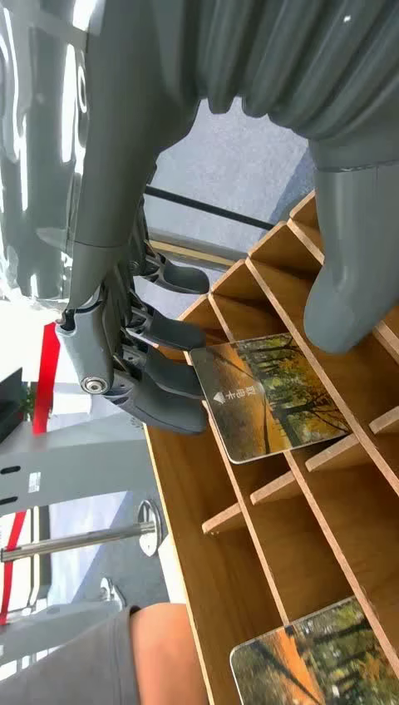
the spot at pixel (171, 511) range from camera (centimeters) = 15
